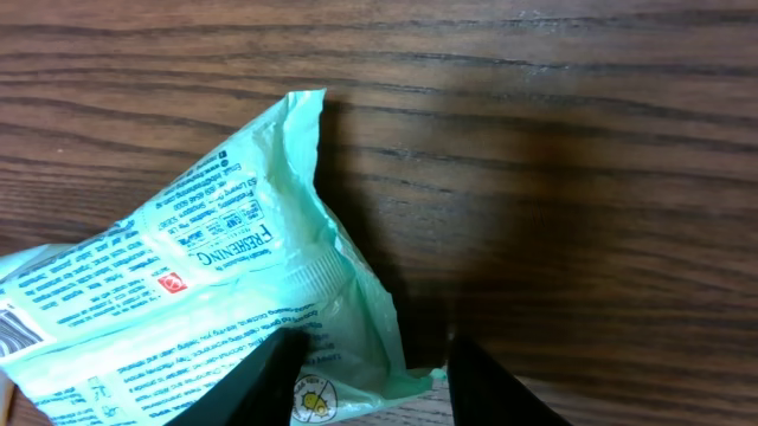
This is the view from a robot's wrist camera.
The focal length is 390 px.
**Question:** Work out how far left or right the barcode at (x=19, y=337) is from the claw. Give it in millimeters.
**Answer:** Left: 98mm.

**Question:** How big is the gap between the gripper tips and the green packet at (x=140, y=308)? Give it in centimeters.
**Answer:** Roughly 6.1cm.

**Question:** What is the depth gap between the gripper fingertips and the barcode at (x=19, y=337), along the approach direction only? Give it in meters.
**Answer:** Roughly 0.008m.

